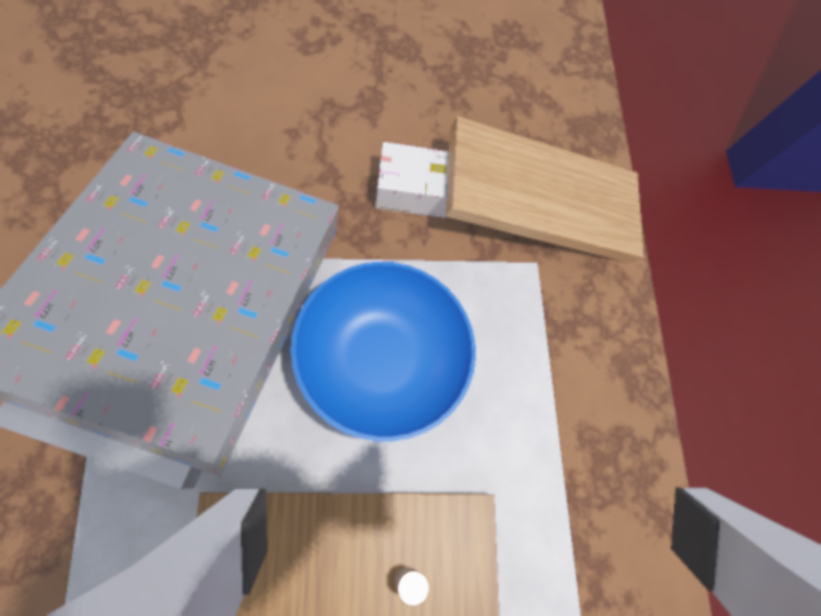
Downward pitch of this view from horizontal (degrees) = 70°
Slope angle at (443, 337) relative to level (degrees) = 45°
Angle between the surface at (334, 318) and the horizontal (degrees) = 41°
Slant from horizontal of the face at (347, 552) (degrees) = 0°
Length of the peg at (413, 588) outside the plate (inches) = 0.9 inches
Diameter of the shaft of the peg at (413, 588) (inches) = 0.7 inches
